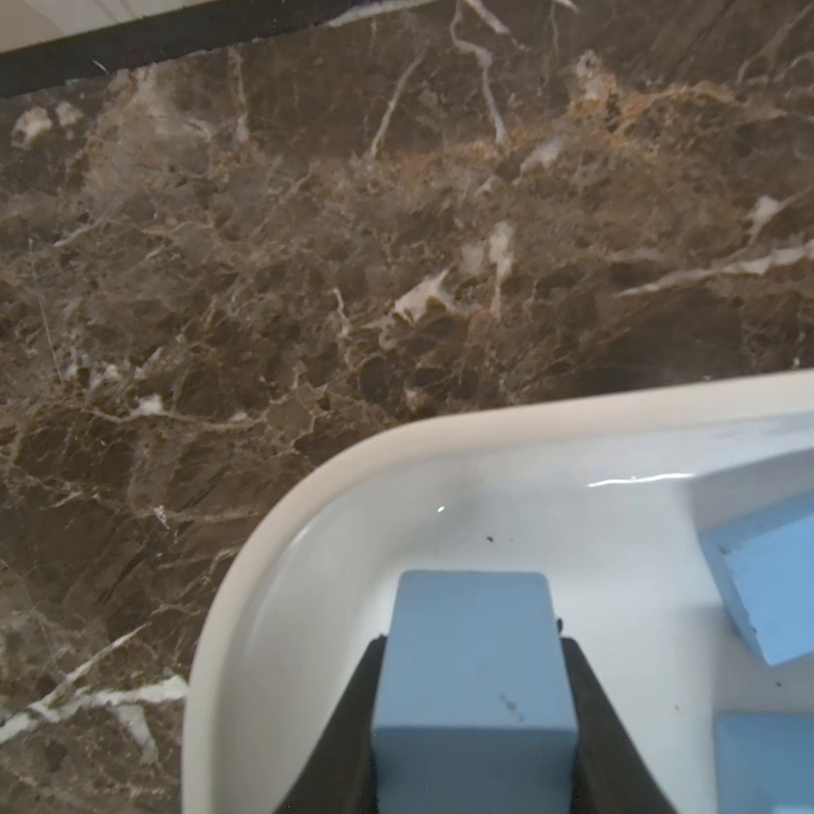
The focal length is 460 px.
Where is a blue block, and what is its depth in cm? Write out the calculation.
Pixel: (473, 713)
Edges: (378, 692), (570, 692)
Apparent size = 570 - 378 = 192 px
Real size: about 2.9 cm
Distance from the camera = focal length * real size / apparent size = 460 * 2.9 / 192 = 6.9 cm
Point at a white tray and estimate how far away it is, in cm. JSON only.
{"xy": [582, 490], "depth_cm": 12.7}
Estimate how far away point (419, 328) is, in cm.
14.2
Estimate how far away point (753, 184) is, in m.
0.134
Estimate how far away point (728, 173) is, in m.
0.135
